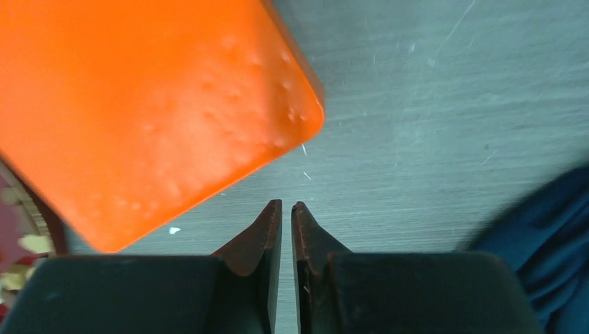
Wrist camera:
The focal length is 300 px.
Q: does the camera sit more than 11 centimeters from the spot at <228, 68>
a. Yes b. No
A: a
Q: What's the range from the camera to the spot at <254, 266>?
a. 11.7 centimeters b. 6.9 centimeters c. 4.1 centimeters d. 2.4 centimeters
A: b
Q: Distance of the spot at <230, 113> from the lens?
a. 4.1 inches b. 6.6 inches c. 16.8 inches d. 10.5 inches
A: b
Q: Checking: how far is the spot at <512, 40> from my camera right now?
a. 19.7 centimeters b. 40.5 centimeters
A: a
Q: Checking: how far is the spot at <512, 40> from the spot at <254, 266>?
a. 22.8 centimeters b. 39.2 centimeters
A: a
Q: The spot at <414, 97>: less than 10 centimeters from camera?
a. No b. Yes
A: a
